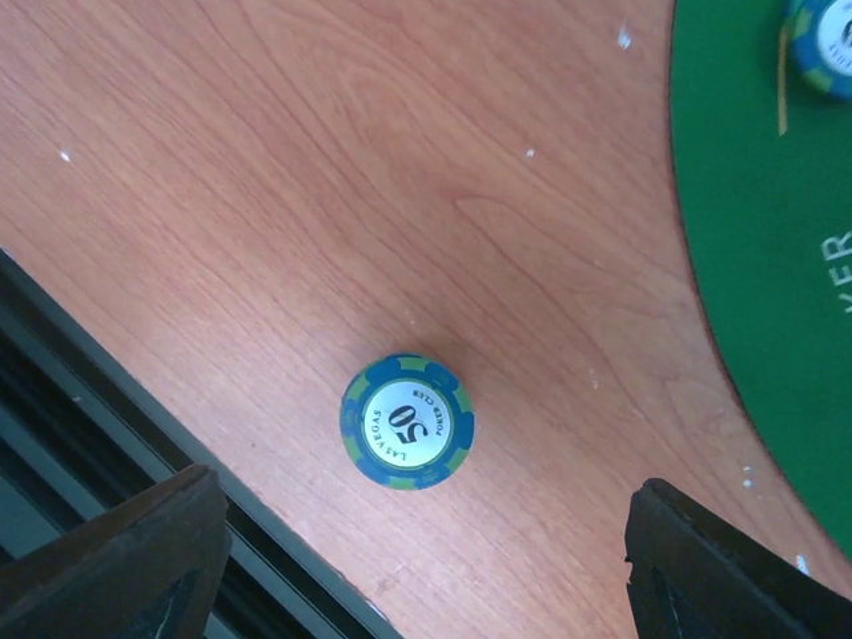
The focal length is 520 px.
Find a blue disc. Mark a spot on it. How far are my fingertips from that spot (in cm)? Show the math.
Where the fingertips would meet: pixel (432, 503), depth ≈ 9.5 cm
Blue disc: pixel (406, 412), depth ≈ 15.6 cm
Forward = object depth - fingertip depth = 15.6 - 9.5 = 6.1 cm
Right of the fingertips ≈ -0.7 cm
Down from the fingertips ≈ -0.6 cm
Distance = sqrt(forward^2 + right^2 + down^2) = sqrt(6.1^2 + (-0.7)^2 + (-0.6)^2) = 6.2 cm
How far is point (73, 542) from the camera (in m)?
0.063
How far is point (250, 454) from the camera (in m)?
0.185
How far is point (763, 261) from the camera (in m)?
0.175
